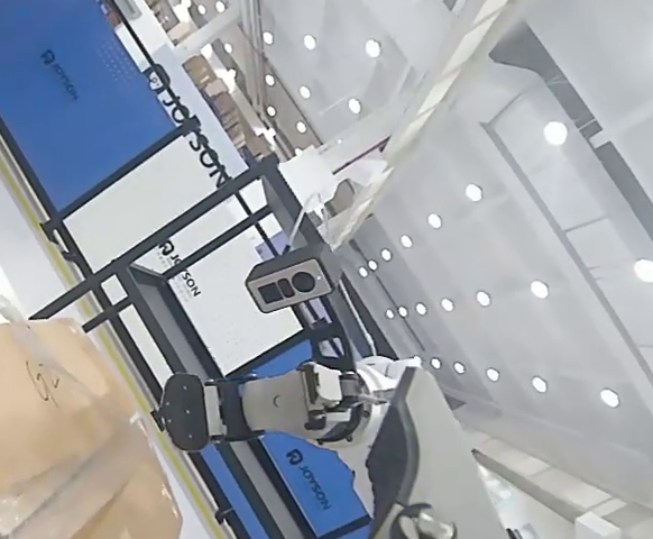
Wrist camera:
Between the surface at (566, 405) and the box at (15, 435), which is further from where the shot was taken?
surface at (566, 405)
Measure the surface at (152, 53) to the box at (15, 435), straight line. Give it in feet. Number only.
11.4
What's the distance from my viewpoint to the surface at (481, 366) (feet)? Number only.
21.8
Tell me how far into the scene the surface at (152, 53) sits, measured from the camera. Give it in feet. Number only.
10.9
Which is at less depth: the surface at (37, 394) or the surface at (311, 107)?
surface at (37, 394)
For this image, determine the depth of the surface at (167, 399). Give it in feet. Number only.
1.3
